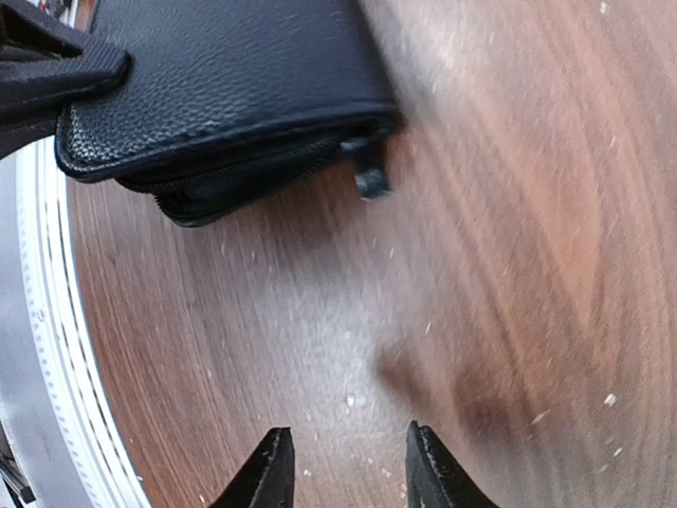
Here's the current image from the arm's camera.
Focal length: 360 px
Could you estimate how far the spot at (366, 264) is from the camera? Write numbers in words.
Twelve centimetres.
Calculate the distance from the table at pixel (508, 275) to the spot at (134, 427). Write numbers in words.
Twenty-three centimetres.
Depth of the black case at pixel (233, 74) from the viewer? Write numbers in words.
Nine centimetres.
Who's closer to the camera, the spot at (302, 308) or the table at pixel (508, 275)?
The table at pixel (508, 275).
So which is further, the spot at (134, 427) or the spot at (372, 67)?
The spot at (134, 427).
